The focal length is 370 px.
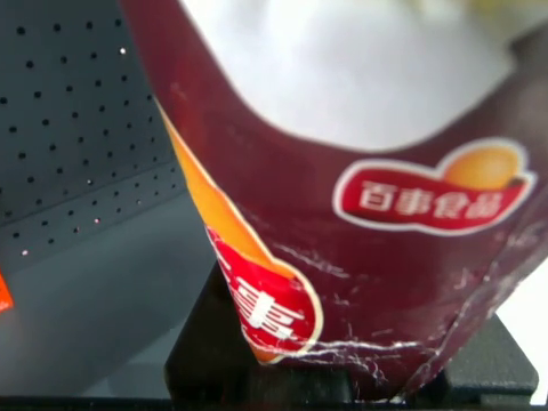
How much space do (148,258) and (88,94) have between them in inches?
6.49

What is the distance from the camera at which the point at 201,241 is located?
0.43 meters

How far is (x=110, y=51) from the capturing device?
0.33 meters

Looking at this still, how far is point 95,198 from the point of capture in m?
0.39

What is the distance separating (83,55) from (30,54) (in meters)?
0.04

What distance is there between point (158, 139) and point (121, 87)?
7.3 cm

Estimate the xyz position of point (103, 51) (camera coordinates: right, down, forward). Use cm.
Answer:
(-14.2, -12.8, 32.4)

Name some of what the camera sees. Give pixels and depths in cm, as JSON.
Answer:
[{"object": "perforated back panel", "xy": [35, 114], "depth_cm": 31.1}, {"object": "maroon chip can", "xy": [412, 228], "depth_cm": 3.9}]

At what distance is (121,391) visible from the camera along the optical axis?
28.7 centimetres

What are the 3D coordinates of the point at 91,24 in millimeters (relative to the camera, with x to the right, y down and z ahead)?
(-143, -143, 307)

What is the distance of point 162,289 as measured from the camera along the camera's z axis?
0.37 m

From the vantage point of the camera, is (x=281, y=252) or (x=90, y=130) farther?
(x=90, y=130)

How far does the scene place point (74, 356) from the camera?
0.988ft

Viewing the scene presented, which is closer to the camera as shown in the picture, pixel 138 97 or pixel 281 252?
pixel 281 252

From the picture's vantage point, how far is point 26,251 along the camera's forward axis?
1.164 ft

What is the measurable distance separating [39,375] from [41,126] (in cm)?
19.4

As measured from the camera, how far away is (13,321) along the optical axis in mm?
316
